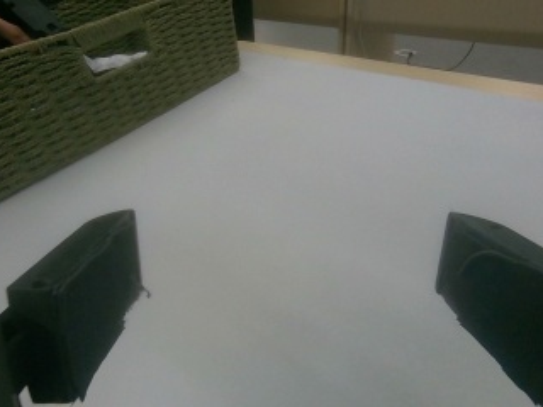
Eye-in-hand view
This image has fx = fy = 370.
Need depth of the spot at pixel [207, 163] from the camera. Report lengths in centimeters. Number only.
36.1
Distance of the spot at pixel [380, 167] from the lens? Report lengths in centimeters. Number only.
33.8
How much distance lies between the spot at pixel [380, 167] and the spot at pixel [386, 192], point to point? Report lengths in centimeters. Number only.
3.7
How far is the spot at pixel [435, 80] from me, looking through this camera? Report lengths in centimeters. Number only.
51.4
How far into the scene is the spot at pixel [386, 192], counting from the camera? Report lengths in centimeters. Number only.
31.1
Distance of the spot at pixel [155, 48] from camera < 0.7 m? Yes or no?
Yes.
